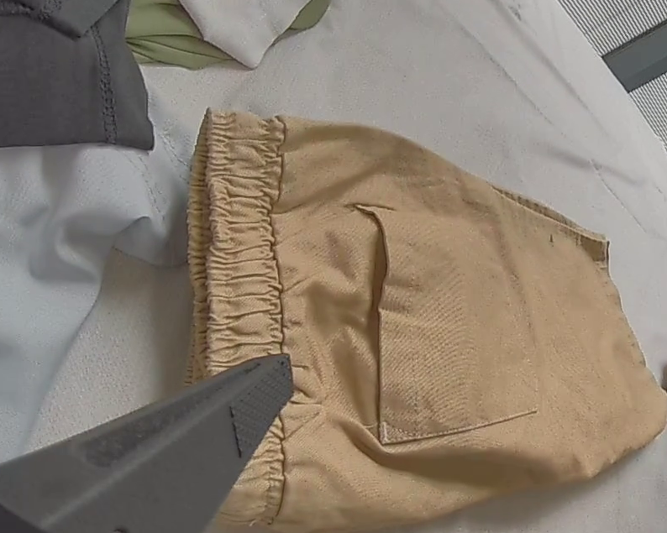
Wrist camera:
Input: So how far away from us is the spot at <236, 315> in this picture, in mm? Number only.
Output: 159
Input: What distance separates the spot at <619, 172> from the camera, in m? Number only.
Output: 0.649
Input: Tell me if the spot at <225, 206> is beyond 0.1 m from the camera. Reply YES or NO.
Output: YES.
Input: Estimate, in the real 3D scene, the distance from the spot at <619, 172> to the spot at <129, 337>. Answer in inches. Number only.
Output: 30.3
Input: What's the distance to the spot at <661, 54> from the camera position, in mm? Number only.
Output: 967
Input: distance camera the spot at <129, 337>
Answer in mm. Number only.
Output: 180
